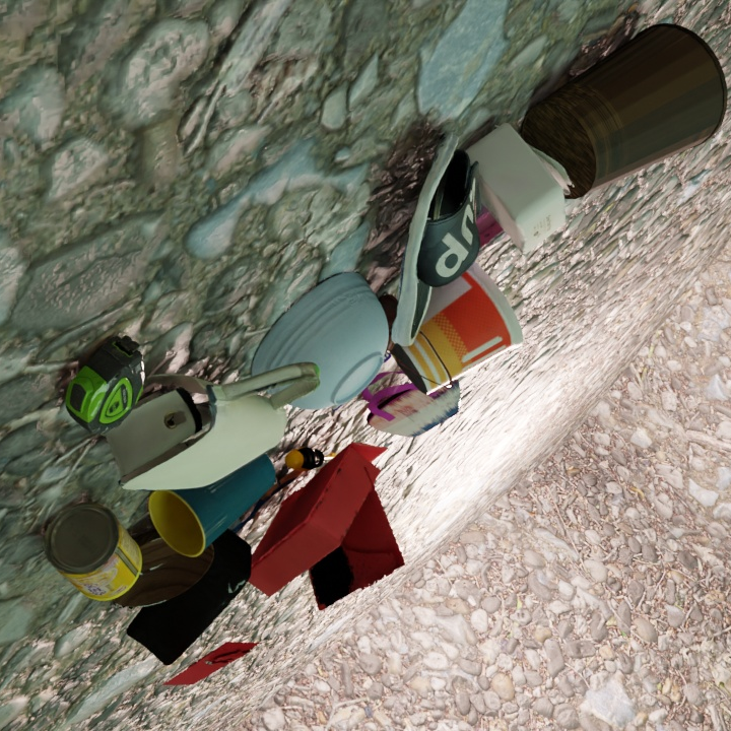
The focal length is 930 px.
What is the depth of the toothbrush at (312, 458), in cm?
120.9
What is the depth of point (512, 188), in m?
0.842
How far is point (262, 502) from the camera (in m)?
1.199
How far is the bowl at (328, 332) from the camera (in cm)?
90.4
